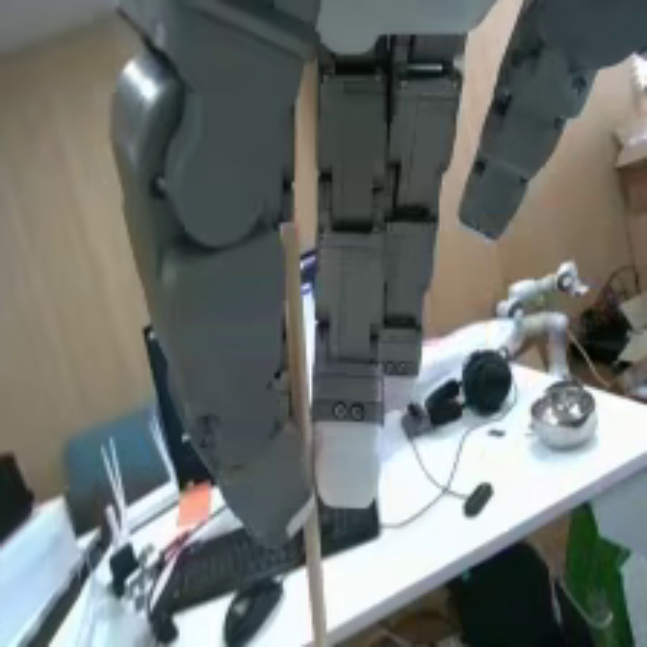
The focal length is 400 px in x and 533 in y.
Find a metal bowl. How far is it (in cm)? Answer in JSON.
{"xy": [564, 420], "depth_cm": 71.1}
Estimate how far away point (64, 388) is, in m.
2.312
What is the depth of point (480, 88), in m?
2.680
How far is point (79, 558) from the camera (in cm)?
110.8
